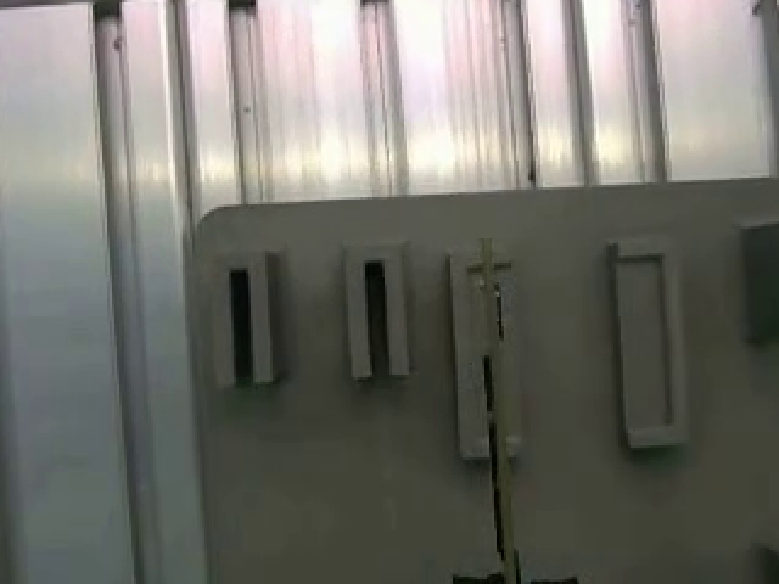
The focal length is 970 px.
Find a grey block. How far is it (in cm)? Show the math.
Pixel: (643, 264)
Edges: (643, 239), (657, 445)
Apparent size = sqrt((657 - 643)**2 + (445 - 239)**2) = 206 px
True size ~ 5.8 cm
Depth = focal length * true size / apparent size = 970 * 5.8 / 206 = 27.3 cm
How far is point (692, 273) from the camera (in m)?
0.283
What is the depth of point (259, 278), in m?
0.257
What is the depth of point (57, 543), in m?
0.280
